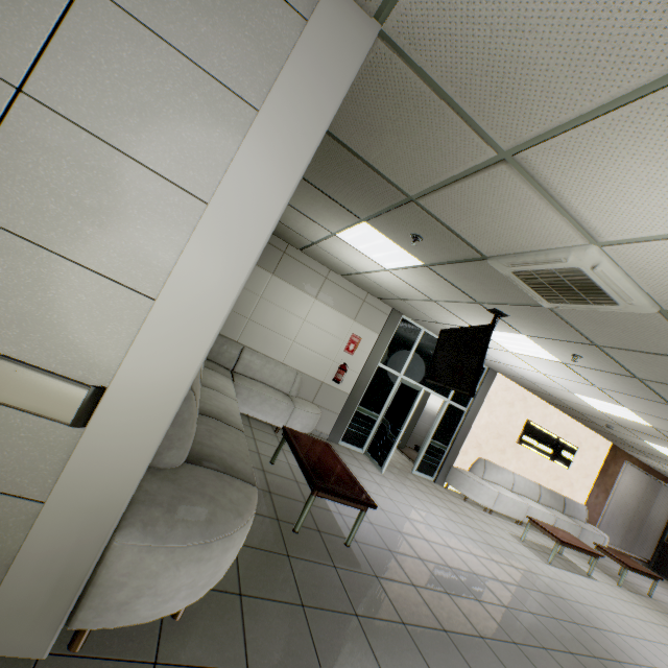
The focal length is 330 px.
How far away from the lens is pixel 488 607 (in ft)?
12.5

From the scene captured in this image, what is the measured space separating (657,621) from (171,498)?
31.8 ft

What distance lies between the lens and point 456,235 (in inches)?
125

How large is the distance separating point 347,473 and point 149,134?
3.85m

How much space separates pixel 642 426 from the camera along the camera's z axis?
6730mm

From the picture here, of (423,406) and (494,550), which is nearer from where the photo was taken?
(494,550)

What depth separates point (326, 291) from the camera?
276 inches

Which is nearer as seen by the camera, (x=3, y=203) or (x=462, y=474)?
(x=3, y=203)

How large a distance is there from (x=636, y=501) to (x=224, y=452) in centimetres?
1515

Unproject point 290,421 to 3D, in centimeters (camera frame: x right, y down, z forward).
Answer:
(-79, 159, 611)

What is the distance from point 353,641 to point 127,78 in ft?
11.6

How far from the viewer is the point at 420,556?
4.18 m

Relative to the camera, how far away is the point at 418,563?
399cm

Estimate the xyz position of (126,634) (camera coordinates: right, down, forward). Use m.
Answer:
(-1.07, 1.55, 1.72)

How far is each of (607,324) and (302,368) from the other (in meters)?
5.09

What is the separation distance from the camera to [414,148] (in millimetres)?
2320

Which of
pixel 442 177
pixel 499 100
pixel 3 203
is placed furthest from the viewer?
pixel 442 177

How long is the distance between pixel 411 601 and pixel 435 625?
0.85ft

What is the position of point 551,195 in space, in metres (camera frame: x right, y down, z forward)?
(1.38, -0.88, 2.12)

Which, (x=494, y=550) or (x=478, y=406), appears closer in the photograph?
(x=494, y=550)

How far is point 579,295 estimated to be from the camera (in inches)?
118

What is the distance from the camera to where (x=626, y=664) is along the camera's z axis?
413 cm

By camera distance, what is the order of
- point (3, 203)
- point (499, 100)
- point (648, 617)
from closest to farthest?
point (3, 203), point (499, 100), point (648, 617)
